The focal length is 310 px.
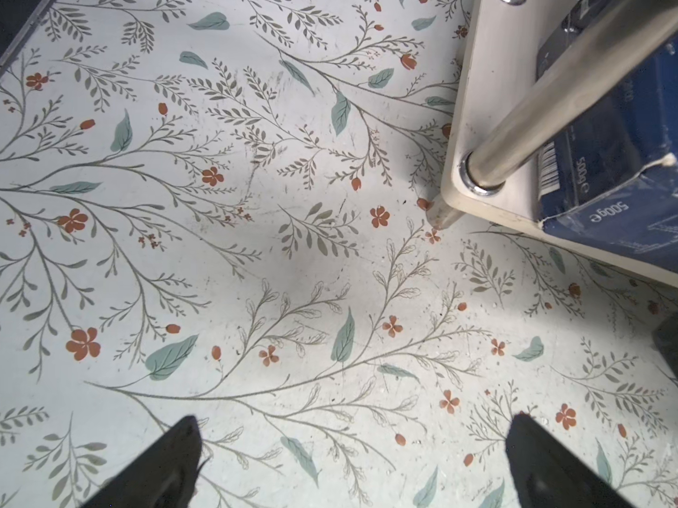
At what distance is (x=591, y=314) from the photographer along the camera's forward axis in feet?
0.81

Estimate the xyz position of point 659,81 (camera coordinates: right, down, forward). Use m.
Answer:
(0.140, -0.070, 0.129)

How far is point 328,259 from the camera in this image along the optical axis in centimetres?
22.9

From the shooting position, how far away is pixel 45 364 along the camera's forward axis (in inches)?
7.50

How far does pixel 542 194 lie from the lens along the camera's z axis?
0.605 feet

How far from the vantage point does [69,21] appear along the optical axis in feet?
0.82

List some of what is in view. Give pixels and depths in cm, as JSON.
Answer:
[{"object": "chrome leg", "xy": [559, 107], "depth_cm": 12.4}]

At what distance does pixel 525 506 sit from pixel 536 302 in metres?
0.19

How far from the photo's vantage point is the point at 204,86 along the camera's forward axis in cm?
25.2

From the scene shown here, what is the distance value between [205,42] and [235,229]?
0.15 m

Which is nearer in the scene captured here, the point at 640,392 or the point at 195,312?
the point at 195,312

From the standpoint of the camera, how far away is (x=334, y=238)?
0.23 meters

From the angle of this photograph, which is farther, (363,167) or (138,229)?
(363,167)

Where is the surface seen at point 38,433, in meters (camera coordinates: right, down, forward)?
(-0.167, 0.094, 0.182)

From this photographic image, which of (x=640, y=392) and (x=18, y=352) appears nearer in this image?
(x=18, y=352)

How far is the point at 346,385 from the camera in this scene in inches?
8.23

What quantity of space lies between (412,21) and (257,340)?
0.31 meters

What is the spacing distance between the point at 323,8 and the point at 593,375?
14.67 inches
